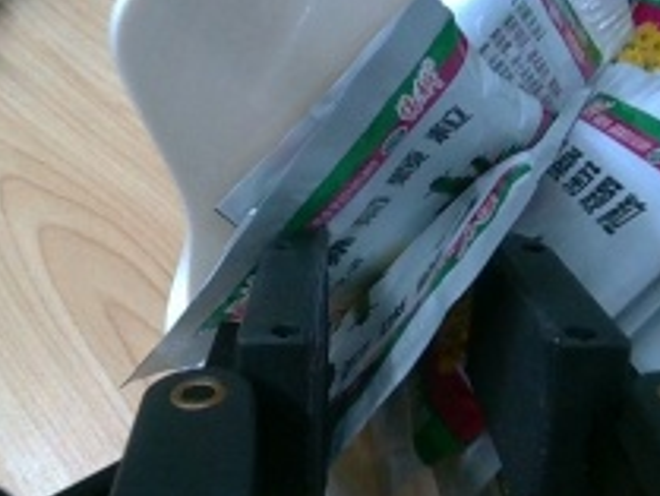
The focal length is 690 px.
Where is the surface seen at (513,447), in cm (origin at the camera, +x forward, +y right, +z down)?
(8.3, 2.2, 2.4)

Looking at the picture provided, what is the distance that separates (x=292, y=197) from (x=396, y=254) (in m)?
0.020

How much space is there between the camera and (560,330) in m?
0.073

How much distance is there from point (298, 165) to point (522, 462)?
0.187ft

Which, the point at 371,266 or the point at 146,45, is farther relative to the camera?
the point at 371,266

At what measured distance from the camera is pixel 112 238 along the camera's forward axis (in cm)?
20.8

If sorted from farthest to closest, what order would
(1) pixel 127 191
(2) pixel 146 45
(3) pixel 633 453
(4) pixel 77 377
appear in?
(1) pixel 127 191 → (4) pixel 77 377 → (2) pixel 146 45 → (3) pixel 633 453

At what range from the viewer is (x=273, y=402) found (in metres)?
0.075

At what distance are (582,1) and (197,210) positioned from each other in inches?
3.30

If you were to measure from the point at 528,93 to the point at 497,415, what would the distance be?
0.065 metres

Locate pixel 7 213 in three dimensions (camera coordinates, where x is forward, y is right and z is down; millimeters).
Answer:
(219, -103, -11)

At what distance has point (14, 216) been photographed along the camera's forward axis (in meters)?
0.218

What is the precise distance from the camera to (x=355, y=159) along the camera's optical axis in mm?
114

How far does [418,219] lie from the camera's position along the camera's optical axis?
11.6 centimetres

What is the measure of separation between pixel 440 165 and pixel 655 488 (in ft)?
0.219

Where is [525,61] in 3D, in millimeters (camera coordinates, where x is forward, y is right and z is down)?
(122, 35, -33)

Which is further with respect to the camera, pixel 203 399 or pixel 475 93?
pixel 475 93

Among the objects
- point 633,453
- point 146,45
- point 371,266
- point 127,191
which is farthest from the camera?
point 127,191

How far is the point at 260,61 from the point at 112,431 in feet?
0.369

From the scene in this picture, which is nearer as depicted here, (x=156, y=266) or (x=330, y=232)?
(x=330, y=232)

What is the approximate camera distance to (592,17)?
13.8 centimetres

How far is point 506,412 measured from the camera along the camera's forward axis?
0.085 metres

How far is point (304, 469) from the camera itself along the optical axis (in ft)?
0.252
